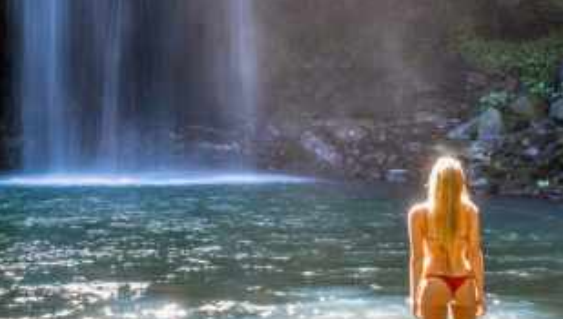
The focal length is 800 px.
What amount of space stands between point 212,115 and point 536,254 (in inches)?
676

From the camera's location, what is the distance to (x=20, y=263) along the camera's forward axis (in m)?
7.78

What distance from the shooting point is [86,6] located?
22254 mm

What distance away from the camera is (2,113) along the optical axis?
25064 mm

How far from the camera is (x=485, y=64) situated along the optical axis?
2242 cm

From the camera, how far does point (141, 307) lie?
590cm

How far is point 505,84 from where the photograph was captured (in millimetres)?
21400

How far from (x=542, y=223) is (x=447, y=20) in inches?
554

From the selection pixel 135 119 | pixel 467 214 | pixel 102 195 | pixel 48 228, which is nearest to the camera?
pixel 467 214

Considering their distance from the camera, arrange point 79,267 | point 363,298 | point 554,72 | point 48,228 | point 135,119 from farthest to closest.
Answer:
point 135,119
point 554,72
point 48,228
point 79,267
point 363,298

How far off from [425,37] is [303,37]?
3.73 metres

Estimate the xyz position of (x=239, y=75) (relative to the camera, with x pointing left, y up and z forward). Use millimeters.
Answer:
(1311, 2616, 24779)

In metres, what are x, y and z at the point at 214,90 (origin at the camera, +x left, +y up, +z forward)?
(2.13, 2.18, 25.04)

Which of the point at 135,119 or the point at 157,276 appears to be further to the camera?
the point at 135,119

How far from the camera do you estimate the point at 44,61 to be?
21.9 meters

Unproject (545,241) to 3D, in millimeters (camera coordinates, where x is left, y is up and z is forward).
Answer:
(-2997, -921, 9323)

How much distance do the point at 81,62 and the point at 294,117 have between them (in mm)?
6472

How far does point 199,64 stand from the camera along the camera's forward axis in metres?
25.1

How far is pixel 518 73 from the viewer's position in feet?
70.4

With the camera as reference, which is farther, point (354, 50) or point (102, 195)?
point (354, 50)

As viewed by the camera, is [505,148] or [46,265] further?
[505,148]

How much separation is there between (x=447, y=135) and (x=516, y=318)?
14.6 metres

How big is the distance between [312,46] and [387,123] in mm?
4092
